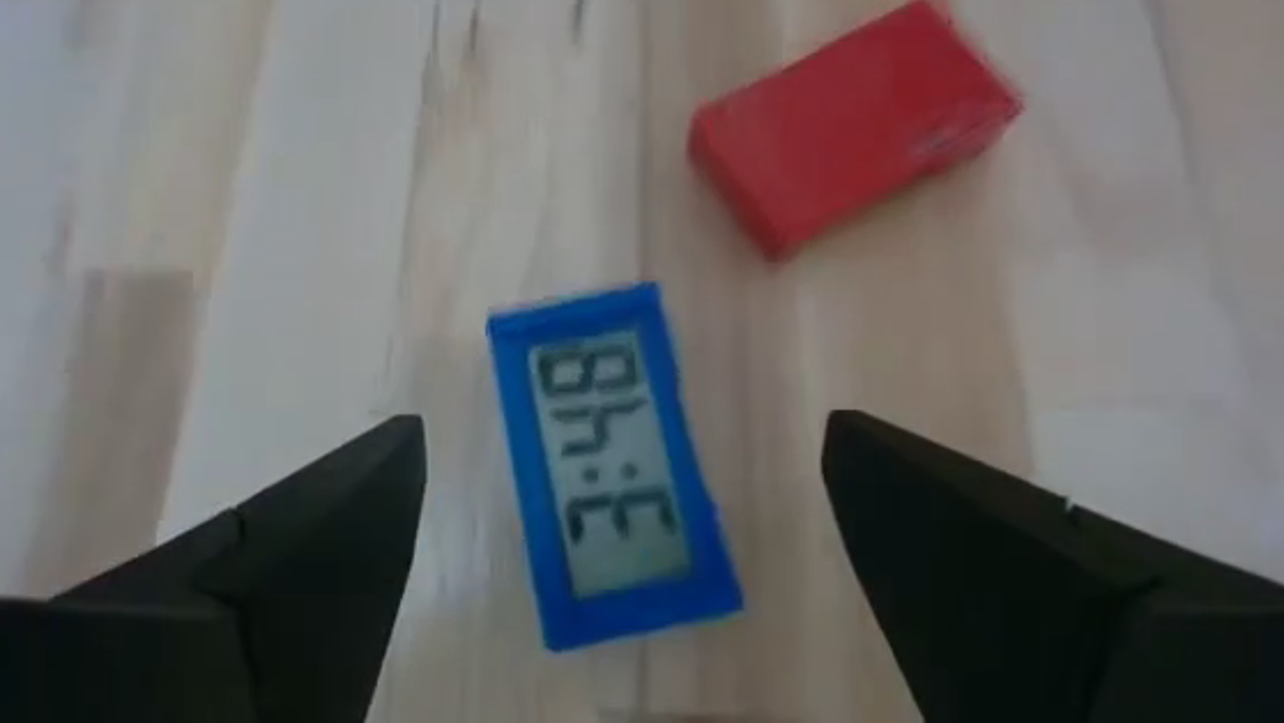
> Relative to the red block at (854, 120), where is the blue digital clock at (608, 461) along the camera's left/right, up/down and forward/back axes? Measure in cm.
5 centimeters to the left, 7 centimeters down, 2 centimeters back.
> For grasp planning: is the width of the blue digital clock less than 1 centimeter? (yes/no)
No.
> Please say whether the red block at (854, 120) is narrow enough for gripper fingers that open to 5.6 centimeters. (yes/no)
Yes.
